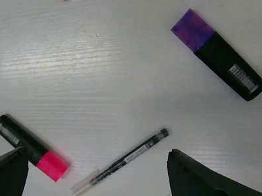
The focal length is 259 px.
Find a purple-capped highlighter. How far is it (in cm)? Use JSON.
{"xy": [219, 63], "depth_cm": 24.4}
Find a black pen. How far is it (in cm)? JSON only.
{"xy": [121, 162], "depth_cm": 30.0}
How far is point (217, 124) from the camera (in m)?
0.27
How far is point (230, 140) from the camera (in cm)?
27.3
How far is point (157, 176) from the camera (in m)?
0.30
